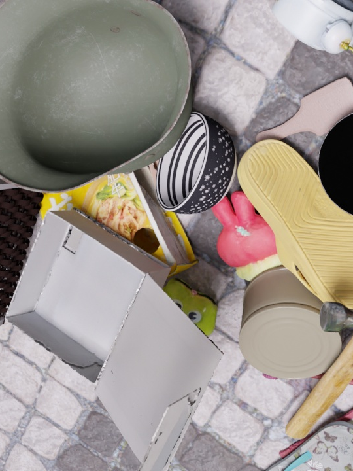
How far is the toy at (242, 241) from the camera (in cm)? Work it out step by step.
Endpoints: (221, 199), (264, 272)
Actual size ≈ 10.7 cm
Size in the image = √((264 - 221)² + (272 - 199)²) = 85 px
Focal length ≈ 600 px
Distance = focal length × actual size / size in the image = 600 × 10.7 / 85 = 75.5 cm
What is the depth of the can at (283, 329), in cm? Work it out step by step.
Endpoints: (282, 266), (282, 379)
Actual size ≈ 14.0 cm
Size in the image = 379 - 266 = 113 px
Distance = focal length × actual size / size in the image = 600 × 14.0 / 113 = 74.3 cm
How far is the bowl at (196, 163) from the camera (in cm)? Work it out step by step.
Endpoints: (195, 111), (195, 213)
Actual size ≈ 12.2 cm
Size in the image = 213 - 111 = 102 px
Distance = focal length × actual size / size in the image = 600 × 12.2 / 102 = 71.8 cm
